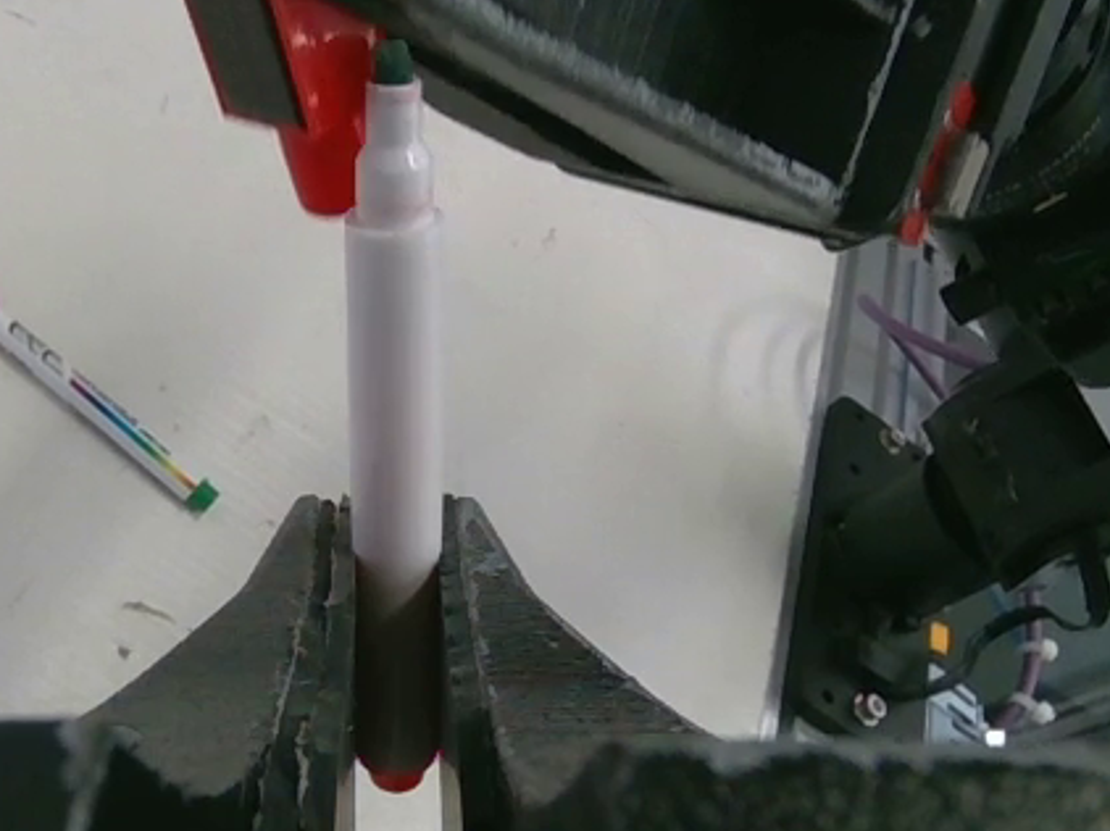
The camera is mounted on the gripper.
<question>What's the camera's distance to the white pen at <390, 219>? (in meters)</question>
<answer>0.099 meters</answer>
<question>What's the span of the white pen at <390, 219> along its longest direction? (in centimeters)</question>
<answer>7.5 centimeters</answer>
